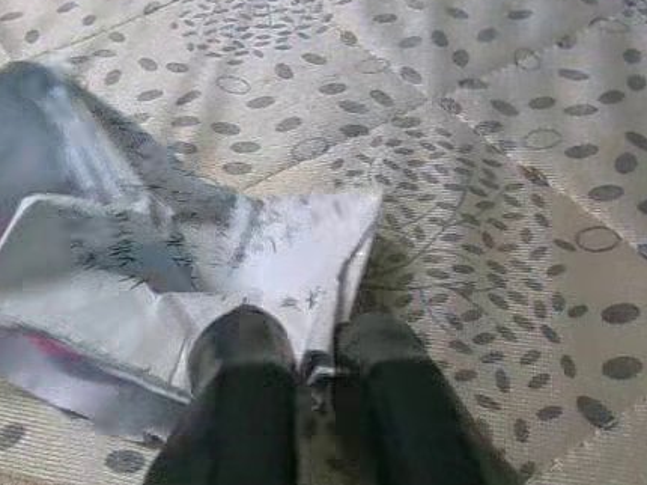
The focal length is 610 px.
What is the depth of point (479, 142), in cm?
16.8
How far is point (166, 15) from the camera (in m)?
0.219
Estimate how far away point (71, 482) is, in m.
0.121
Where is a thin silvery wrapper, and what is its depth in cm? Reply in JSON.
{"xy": [54, 247], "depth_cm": 11.3}
